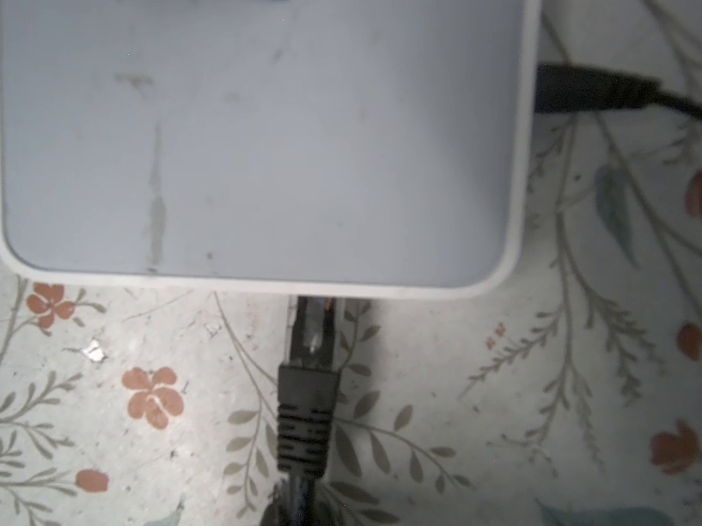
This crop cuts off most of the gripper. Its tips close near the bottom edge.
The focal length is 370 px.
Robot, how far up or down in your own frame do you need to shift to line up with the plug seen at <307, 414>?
3.4 centimeters up.
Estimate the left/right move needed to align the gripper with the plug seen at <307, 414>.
0.3 centimeters right.
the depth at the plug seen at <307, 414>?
7.9 centimeters.
